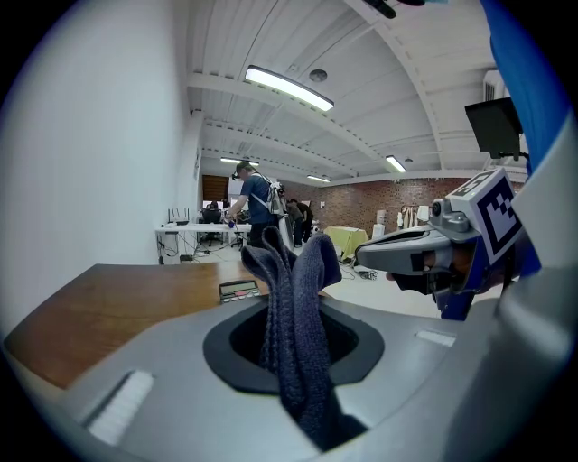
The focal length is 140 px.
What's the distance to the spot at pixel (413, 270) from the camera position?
4 inches

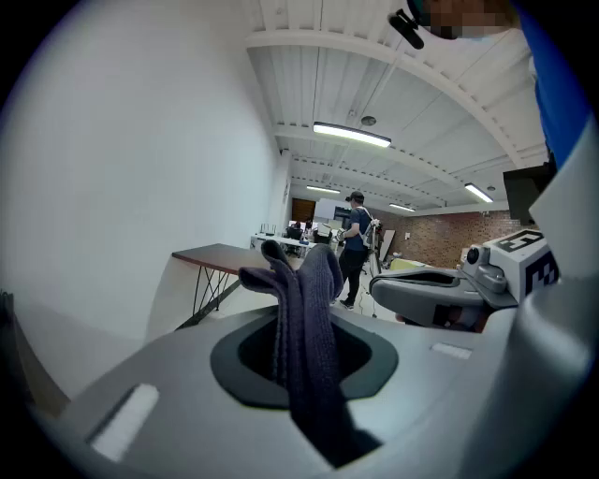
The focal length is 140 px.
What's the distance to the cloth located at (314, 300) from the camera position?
3 inches

